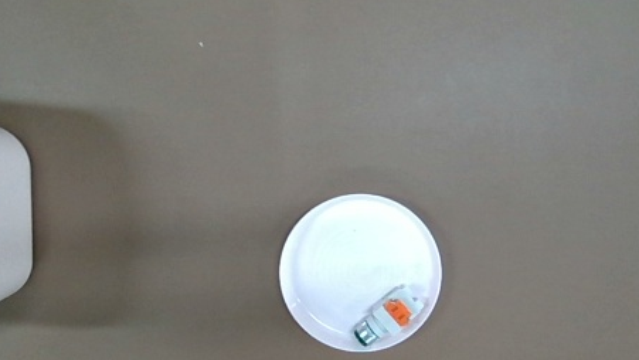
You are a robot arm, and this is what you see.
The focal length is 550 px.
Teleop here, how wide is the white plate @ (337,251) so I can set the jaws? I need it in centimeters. 18 cm
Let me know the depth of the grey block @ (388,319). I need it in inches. 25 in
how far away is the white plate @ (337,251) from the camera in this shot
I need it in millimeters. 630 mm
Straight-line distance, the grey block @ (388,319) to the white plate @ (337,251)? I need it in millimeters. 97 mm
